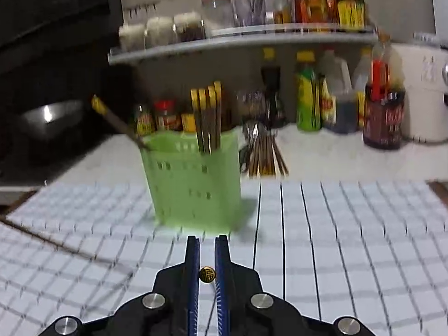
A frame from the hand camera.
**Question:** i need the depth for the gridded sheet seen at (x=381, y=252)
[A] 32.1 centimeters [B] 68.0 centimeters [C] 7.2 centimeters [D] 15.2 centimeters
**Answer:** A

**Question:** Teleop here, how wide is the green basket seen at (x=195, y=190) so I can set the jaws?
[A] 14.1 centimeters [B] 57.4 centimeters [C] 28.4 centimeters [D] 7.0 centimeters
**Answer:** A

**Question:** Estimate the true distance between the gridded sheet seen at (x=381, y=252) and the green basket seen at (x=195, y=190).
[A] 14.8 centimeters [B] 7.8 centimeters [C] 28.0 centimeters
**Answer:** C

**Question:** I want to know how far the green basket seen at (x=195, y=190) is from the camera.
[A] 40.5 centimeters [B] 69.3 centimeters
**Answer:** A

